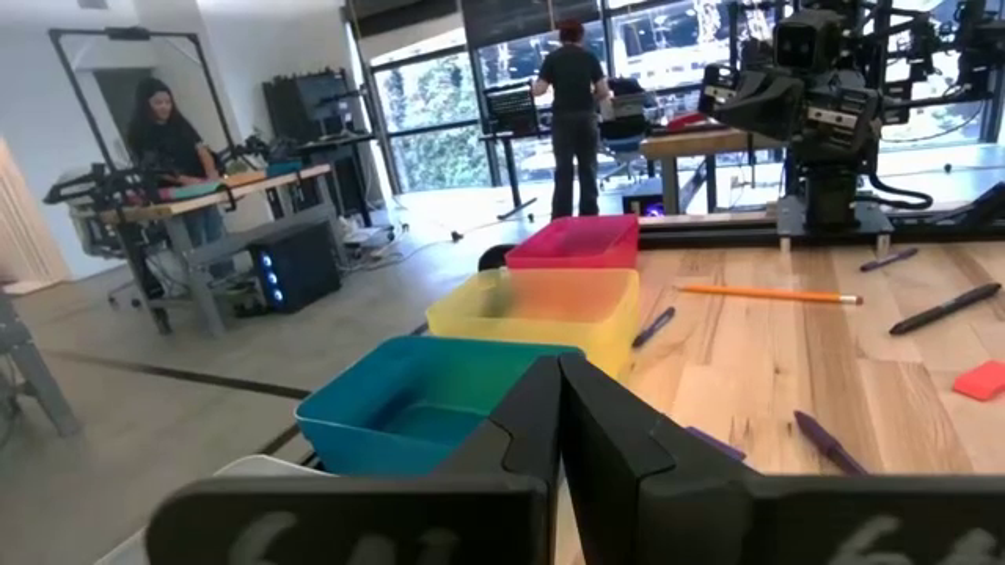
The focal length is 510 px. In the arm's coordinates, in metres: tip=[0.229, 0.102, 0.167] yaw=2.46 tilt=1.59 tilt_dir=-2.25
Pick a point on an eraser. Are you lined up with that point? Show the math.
Eraser: pixel (979, 383)
Spot straight below the gripper: below the image
Offset right in the image ≈ 0.299 m
Offset up in the image ≈ 0.222 m
Image right, in the arm's axes = (cos(yaw), sin(yaw)) = (cos(2.46), sin(2.46)) = (-0.777, 0.630)
Image up, in the arm's axes = (-sin(yaw), cos(yaw)) = (-0.630, -0.777)
Move = offset right * image right + offset up * image up = 0.299 * (-0.777, 0.630) + 0.222 * (-0.630, -0.777) = (-0.372, 0.016) m
Target = tip + move = (0.229, 0.102) + (-0.372, 0.016) = (-0.143, 0.118) m
Distance to move = sqrt((-0.372)^2 + 0.016^2) = 0.372 m
Lined up (within 0.02 m)? 0.372 >= 0.02, so no
